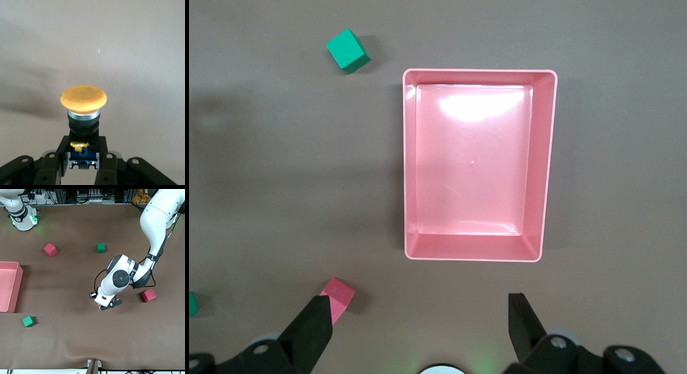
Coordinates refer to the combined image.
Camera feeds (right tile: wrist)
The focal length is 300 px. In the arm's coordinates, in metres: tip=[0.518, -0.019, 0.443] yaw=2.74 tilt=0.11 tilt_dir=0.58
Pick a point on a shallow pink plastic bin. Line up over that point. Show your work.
Shallow pink plastic bin: pixel (543, 163)
Where the gripper would land: (445, 171)
Gap right in the image ≈ 0.171 m
Gap up in the image ≈ 0.028 m
Image right, in the arm's axes = (cos(yaw), sin(yaw)) = (cos(2.74), sin(2.74)) = (-0.920, 0.391)
Image up, in the arm's axes = (-sin(yaw), cos(yaw)) = (-0.391, -0.920)
Move = gap right * image right + gap up * image up = 0.171 * (-0.920, 0.391) + 0.028 * (-0.391, -0.920) = (-0.168, 0.041) m
Target = tip + move = (0.518, -0.019) + (-0.168, 0.041) = (0.350, 0.022) m
Distance to move = sqrt((-0.168)^2 + 0.041^2) = 0.173 m
Lined up to begin with (within 0.02 m)? 0.173 >= 0.02, so no
